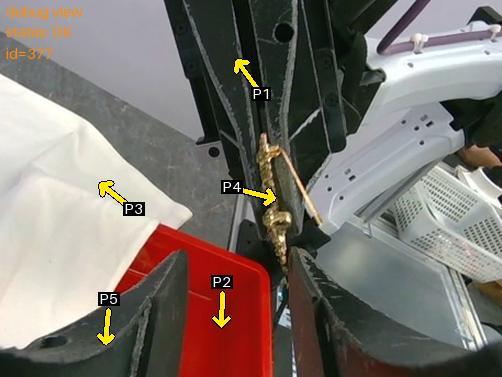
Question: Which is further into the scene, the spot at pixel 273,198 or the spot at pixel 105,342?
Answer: The spot at pixel 273,198.

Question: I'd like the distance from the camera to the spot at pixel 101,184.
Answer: 0.581 metres.

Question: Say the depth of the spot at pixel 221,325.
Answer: 0.521 metres.

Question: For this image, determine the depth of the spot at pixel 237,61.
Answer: 0.174 metres.

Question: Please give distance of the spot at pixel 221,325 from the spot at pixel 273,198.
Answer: 0.411 metres.

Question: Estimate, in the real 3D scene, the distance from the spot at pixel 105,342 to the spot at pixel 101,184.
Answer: 0.541 metres.

